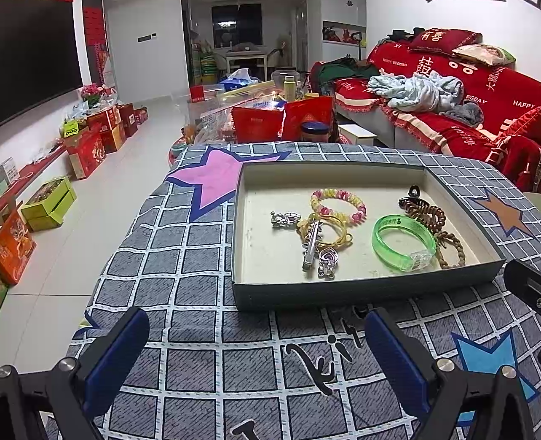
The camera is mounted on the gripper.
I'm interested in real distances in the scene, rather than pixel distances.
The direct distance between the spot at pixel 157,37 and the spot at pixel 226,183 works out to 483 centimetres.
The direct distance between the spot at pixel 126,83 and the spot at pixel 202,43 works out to 186 centimetres.
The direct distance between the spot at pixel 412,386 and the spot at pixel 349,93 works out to 238 centimetres.
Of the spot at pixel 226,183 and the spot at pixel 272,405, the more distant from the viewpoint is the spot at pixel 226,183.
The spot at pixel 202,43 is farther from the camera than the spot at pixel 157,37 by 100 centimetres.
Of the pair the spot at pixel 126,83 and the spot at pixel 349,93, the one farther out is the spot at pixel 126,83.
